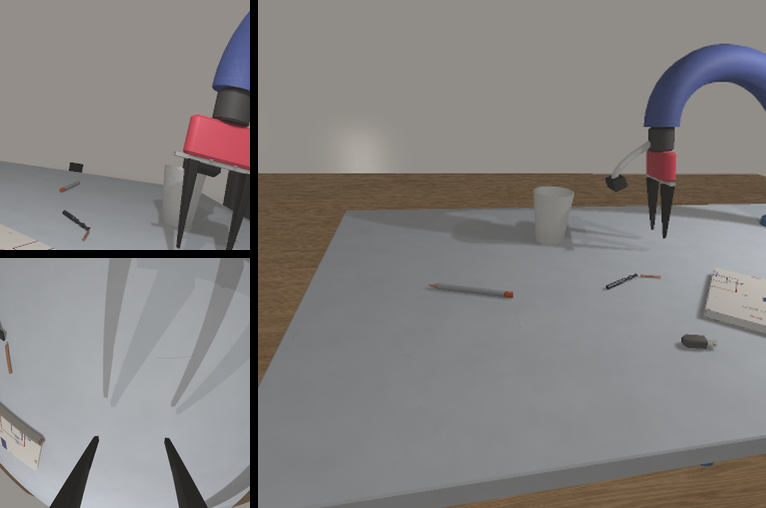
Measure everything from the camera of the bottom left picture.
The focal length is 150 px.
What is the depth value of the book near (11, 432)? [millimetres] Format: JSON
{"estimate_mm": 191}
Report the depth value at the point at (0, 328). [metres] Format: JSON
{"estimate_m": 0.132}
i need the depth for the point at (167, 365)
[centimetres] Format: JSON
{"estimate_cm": 12.6}
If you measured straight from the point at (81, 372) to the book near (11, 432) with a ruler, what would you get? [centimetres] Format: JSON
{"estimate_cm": 18.6}
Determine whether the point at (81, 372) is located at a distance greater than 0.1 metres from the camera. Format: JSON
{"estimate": true}
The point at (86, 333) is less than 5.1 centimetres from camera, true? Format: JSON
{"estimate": false}
